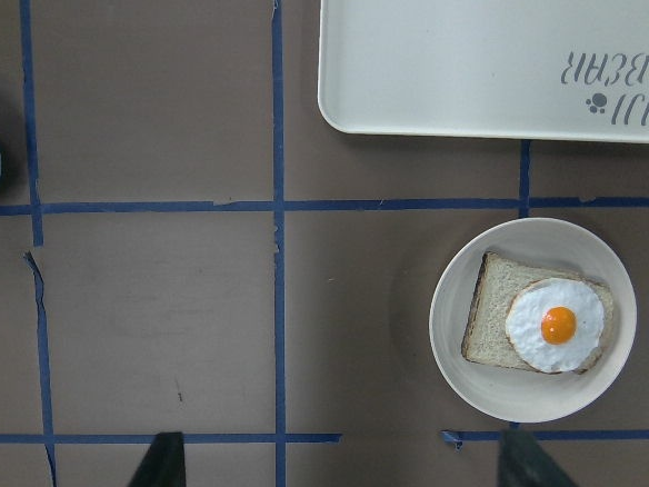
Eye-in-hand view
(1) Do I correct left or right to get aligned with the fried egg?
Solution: Right
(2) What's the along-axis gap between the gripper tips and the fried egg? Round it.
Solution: 33 centimeters
